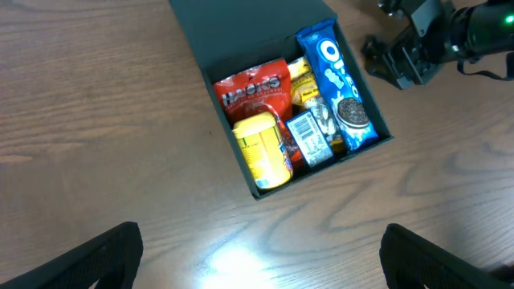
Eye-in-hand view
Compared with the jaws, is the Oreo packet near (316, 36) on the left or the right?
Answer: right
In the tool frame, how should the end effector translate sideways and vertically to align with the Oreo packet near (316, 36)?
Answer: right: 2.9 inches, up: 2.0 inches
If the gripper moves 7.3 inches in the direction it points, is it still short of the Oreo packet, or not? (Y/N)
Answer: Y
